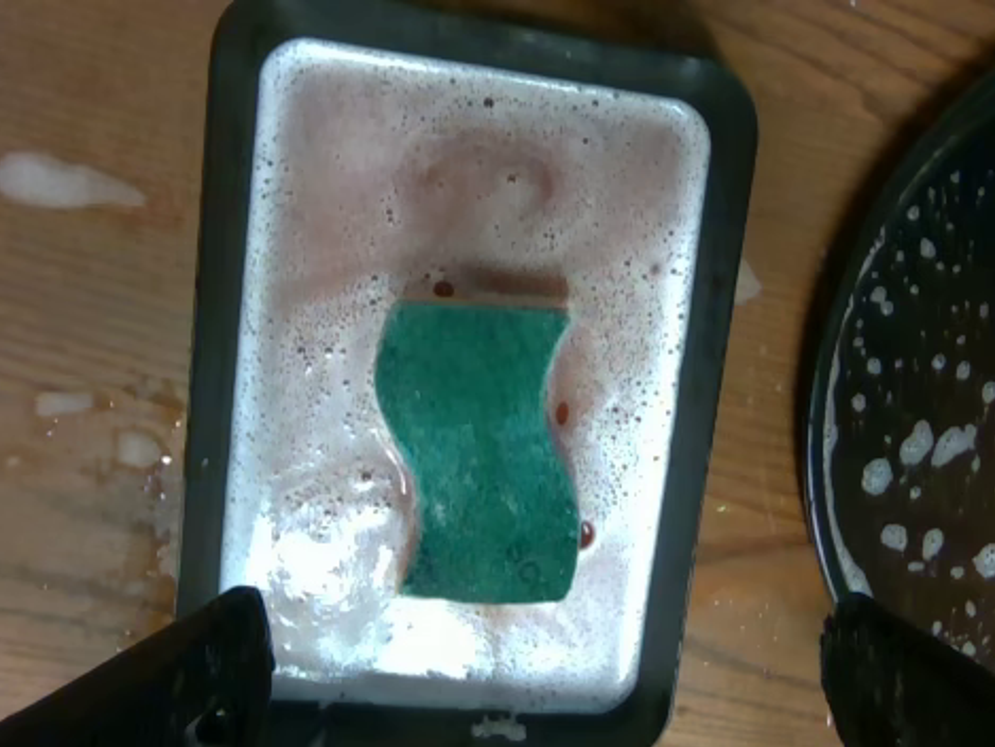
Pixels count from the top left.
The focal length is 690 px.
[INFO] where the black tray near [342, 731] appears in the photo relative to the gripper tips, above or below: Below.
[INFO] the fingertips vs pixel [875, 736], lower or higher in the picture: Higher.
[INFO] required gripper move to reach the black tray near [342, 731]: Left by 81mm, down by 170mm and forward by 111mm.
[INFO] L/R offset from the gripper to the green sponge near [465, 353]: Left by 30mm.
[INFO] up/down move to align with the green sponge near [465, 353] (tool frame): Down by 29mm.
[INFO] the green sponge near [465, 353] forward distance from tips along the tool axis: 161mm.
